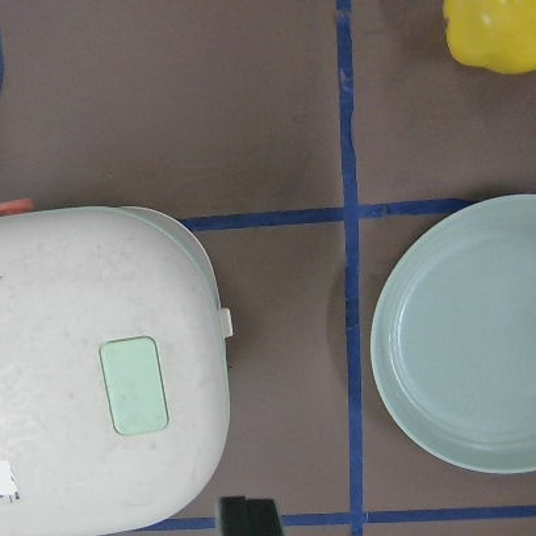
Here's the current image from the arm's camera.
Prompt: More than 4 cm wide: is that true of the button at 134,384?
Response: No

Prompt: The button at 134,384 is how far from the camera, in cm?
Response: 27.8 cm

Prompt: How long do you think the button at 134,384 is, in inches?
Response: 1.8 in

